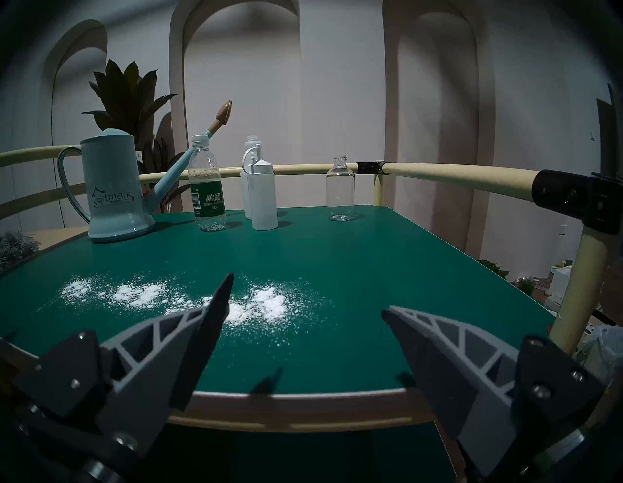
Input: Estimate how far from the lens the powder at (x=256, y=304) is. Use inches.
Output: roughly 8.7 in
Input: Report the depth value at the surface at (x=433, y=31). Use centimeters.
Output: roughly 135.8 cm
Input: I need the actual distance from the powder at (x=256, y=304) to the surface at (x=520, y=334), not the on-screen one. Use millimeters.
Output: roughly 225 mm
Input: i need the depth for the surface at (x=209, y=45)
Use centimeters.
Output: roughly 136.1 cm
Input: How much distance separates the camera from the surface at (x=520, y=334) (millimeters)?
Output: roughly 156 mm
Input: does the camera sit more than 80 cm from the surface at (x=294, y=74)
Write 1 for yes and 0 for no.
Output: 1
